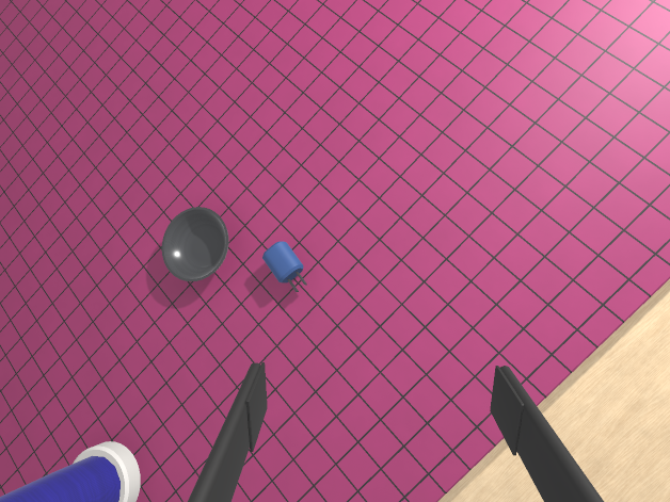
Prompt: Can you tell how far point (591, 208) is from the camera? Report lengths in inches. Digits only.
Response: 14.7

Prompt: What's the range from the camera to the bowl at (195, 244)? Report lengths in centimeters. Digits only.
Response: 48.8

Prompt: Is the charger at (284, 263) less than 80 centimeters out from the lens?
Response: Yes

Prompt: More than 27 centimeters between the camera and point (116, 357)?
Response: Yes

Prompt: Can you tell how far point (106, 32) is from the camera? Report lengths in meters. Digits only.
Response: 0.594

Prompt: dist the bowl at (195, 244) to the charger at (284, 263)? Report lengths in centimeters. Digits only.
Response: 13.6

